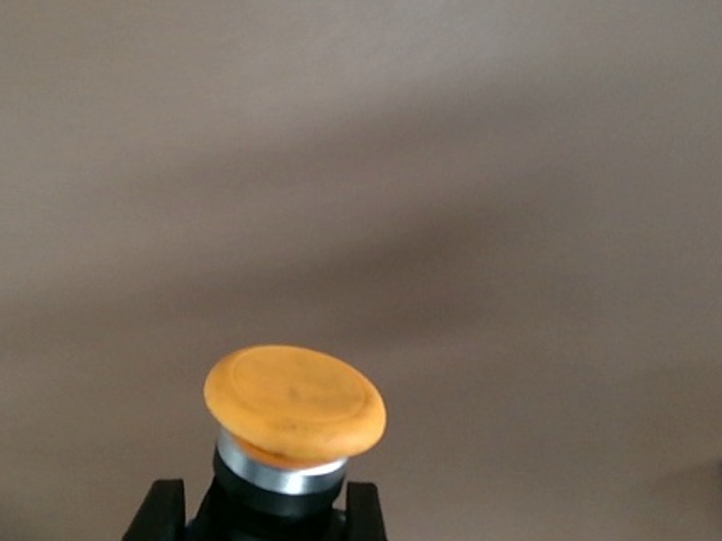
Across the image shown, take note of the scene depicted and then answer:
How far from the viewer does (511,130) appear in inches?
16.90

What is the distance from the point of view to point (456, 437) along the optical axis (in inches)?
19.51

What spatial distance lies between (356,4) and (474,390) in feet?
0.912

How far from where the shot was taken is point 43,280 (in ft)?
1.560

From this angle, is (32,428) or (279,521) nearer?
(279,521)

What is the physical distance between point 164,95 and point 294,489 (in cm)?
36.4

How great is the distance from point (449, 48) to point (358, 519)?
13.52 inches

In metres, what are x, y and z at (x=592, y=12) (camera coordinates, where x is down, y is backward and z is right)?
(-0.156, -0.407, 0.139)

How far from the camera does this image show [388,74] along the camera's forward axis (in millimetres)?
423

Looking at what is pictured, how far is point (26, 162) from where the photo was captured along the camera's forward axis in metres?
0.449

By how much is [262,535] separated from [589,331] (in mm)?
378

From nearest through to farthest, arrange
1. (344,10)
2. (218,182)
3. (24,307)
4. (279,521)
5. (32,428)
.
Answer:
1. (279,521)
2. (344,10)
3. (218,182)
4. (24,307)
5. (32,428)

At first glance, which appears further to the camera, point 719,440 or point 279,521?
point 719,440

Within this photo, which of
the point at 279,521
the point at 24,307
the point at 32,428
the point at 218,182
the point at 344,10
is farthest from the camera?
the point at 32,428

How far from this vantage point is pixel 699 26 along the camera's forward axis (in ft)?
1.333

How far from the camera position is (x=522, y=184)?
1.440 ft

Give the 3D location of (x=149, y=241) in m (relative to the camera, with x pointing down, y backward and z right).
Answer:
(-0.021, -0.463, -0.153)

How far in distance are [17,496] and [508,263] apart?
0.450 metres

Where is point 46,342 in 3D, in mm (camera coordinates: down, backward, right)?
(57, -491, -246)

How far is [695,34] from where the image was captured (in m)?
0.408

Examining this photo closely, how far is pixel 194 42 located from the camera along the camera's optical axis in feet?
1.383

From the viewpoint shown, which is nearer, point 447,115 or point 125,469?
point 447,115

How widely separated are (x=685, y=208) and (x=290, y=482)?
1.284ft
